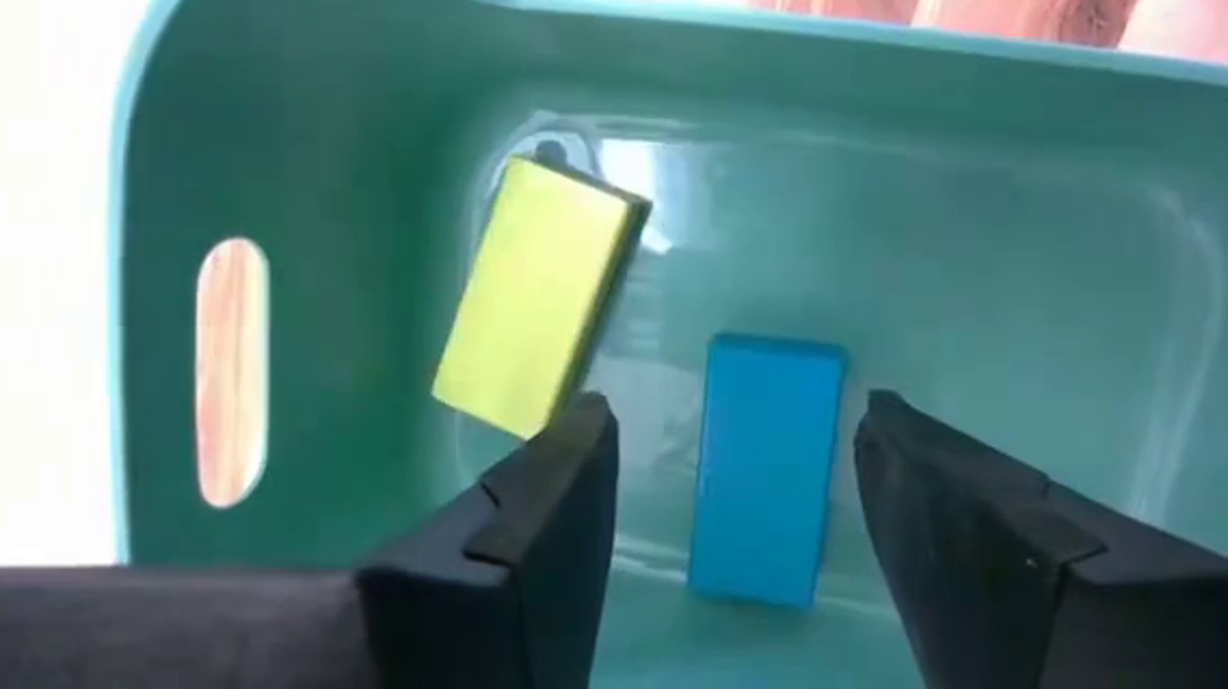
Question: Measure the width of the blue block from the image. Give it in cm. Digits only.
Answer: 2.8

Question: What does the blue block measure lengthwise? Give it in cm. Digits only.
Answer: 6.0

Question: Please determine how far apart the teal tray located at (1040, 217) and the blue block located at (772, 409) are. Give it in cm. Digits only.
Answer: 7.4

